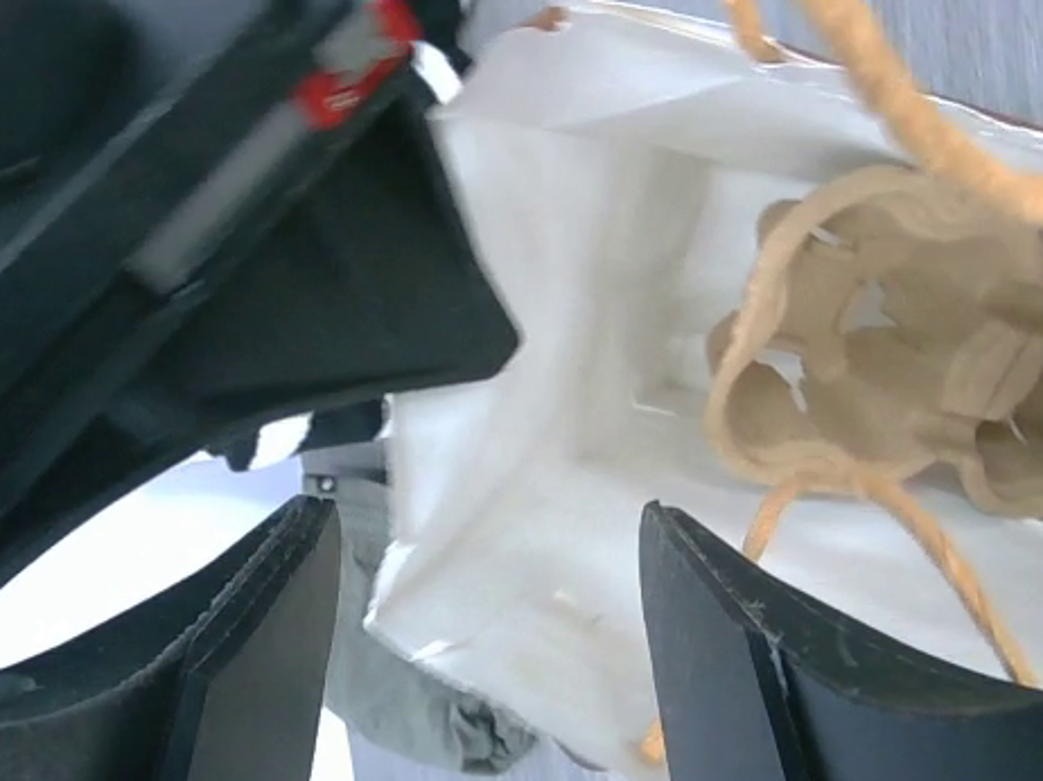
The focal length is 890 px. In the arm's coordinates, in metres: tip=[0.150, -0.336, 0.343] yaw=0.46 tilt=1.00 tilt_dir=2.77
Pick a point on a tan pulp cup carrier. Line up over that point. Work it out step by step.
Tan pulp cup carrier: at (958, 369)
Where the gripper would land: (960, 370)
Offset right in the picture ≈ -0.001 m
Offset up in the picture ≈ 0.000 m
Picture right, in the arm's axes = (cos(yaw), sin(yaw)) = (cos(0.46), sin(0.46)) = (0.896, 0.444)
Picture up, in the arm's axes = (-sin(yaw), cos(yaw)) = (-0.444, 0.896)
Move = offset right * picture right + offset up * picture up = -0.001 * (0.896, 0.444) + 0.000 * (-0.444, 0.896) = (-0.001, 0.000) m
New position = tip + move = (0.150, -0.336) + (-0.001, 0.000) = (0.149, -0.336) m
Distance to move = sqrt((-0.001)^2 + 0.000^2) = 0.001 m
Lined up before moving (within 0.02 m)? 0.001 < 0.02, so yes
